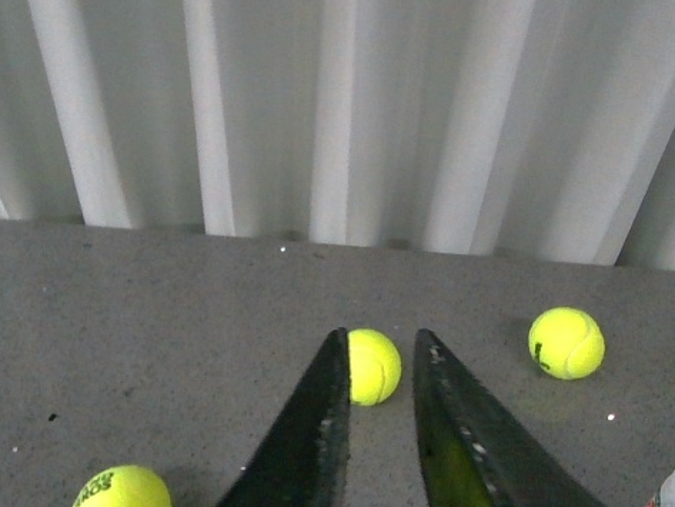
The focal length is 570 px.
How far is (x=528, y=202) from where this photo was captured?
2.336 ft

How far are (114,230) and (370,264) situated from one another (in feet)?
1.127

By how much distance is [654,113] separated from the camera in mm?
607

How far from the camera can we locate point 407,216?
0.737 m

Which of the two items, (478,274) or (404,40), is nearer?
(404,40)

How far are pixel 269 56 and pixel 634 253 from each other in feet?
1.759

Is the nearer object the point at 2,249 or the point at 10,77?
the point at 10,77

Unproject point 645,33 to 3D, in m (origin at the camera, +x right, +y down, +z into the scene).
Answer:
(0.311, -0.222, 0.571)

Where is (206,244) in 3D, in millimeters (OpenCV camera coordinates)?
(-173, -12, 748)

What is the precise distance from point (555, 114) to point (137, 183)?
1.644 ft

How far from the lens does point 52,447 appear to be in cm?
48.8

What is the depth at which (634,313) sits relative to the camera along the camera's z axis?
0.696 m

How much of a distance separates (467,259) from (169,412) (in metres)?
0.428

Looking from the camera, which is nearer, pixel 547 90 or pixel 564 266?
pixel 547 90

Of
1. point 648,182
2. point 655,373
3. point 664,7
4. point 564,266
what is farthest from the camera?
point 564,266

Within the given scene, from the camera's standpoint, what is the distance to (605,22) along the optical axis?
577mm

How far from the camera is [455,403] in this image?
79mm

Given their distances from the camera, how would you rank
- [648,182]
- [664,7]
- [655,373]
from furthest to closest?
1. [648,182]
2. [655,373]
3. [664,7]

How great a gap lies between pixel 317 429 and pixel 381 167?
0.614 meters

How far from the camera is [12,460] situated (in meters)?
0.475

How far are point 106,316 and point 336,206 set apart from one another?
0.291m

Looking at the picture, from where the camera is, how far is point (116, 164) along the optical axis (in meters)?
0.663

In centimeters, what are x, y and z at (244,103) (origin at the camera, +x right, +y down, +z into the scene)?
(-10.2, -16.5, 62.0)
